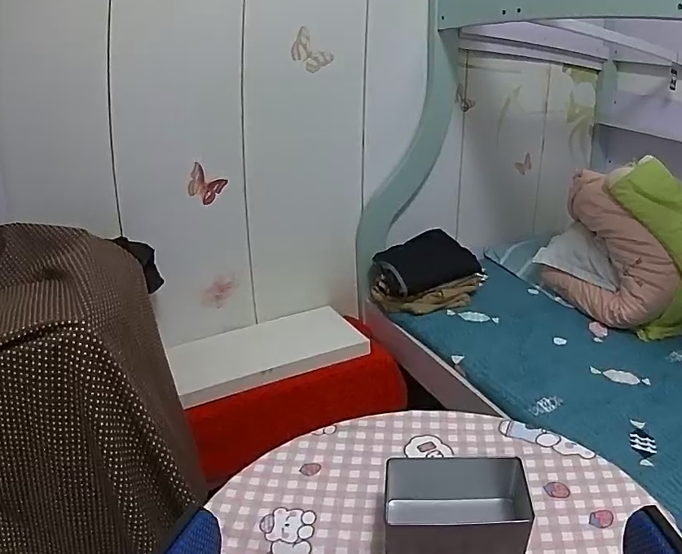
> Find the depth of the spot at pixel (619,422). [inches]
39.0 inches
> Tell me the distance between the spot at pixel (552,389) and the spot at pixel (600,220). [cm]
65.5 centimeters
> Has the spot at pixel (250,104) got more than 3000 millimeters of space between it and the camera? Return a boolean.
false
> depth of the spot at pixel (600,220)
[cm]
146.6 centimeters
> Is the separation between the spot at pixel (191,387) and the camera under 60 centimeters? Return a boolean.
false
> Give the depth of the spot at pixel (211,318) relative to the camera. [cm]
159.7 centimeters
